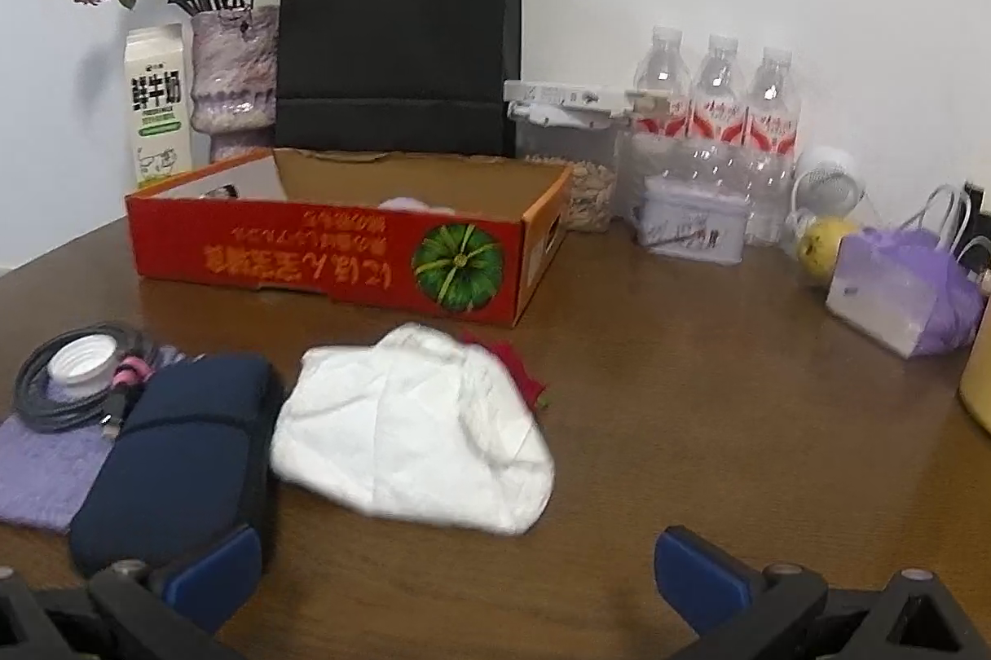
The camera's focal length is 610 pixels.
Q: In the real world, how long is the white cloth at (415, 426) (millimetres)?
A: Around 114 mm, longest side.
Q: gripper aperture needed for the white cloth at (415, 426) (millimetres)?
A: Best guess: 79 mm.
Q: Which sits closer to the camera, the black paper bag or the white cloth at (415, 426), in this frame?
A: The white cloth is closer.
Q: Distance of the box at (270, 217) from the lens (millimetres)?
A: About 390 mm.
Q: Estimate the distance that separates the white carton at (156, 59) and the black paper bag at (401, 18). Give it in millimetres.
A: Estimated: 287 mm.
